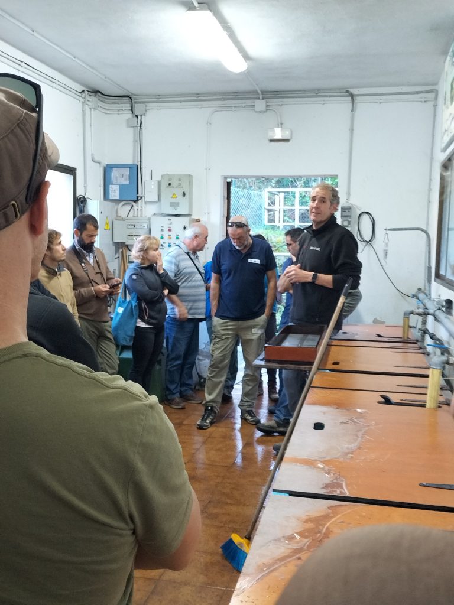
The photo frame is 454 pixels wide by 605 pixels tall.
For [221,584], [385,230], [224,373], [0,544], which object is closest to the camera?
[0,544]

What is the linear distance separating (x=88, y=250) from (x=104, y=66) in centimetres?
220

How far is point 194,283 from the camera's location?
4.87m

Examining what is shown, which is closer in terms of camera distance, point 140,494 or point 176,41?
point 140,494

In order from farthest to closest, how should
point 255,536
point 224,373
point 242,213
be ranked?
1. point 242,213
2. point 224,373
3. point 255,536

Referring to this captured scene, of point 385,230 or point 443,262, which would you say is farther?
point 385,230

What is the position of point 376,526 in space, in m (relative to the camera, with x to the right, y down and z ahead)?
(0.07, 0.11, 0.26)

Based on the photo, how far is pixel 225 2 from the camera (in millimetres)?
3787

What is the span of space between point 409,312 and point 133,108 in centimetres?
435

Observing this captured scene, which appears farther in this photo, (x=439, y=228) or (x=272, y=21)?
(x=439, y=228)

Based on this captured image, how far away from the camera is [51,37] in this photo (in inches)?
180

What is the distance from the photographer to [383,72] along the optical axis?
530 cm

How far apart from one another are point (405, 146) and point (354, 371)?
151 inches

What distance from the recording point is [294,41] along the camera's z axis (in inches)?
178

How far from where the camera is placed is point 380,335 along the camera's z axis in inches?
148

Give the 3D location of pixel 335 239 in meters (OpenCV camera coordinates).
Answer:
(0.67, -0.39, 3.43)

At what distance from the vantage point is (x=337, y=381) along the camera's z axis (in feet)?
8.10

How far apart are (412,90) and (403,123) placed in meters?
0.34

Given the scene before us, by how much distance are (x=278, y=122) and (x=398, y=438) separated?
16.1 ft

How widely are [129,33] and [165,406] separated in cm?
307

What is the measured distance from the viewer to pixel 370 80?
219 inches

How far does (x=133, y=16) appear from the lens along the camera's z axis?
13.2ft

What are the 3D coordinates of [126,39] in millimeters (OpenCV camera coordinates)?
(-830, -2163, 4543)
